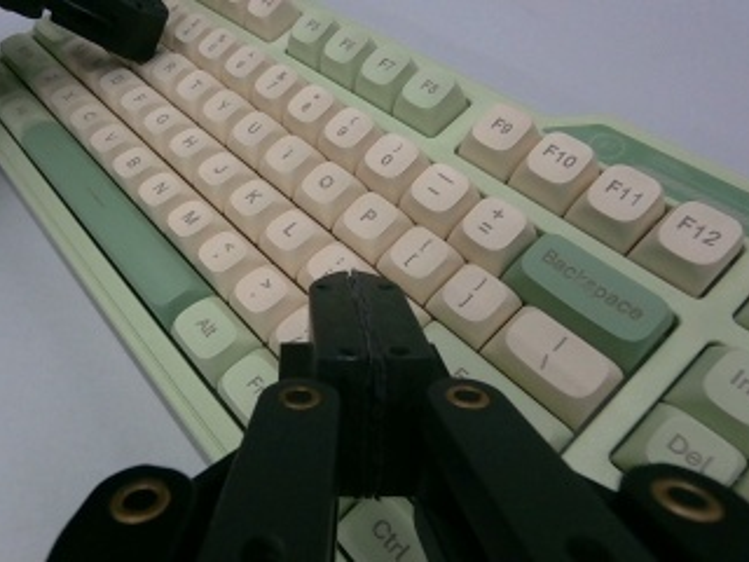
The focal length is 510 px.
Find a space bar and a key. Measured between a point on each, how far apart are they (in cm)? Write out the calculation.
Space bar: at (162, 279), depth ≈ 15.4 cm
Key: at (693, 242), depth ≈ 12.0 cm
Difference in the image plane ≈ 13.6 cm
Depth difference = 15.4 − 12.0 = 3.4 cm
Straight-line distance = √(difference in the image plane² + depth difference²) = √(13.6² + 3.4²) = 14.0 cm
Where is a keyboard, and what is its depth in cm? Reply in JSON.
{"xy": [249, 165], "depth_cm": 17.6}
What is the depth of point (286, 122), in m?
0.178
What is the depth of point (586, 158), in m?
0.136
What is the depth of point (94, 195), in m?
0.177
